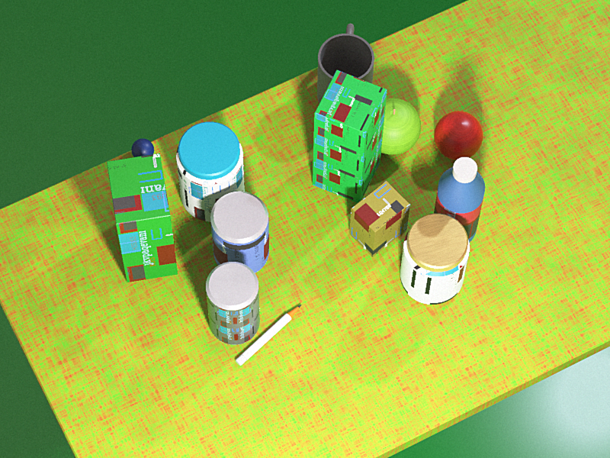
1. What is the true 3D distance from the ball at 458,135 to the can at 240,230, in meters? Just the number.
0.33
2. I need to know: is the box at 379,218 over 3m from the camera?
no
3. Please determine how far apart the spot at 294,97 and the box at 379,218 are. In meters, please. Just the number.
0.26
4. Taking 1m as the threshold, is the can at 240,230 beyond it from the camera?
yes
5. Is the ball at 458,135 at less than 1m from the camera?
no
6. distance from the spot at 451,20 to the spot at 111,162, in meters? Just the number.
0.58
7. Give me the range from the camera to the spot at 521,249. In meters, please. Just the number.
2.46
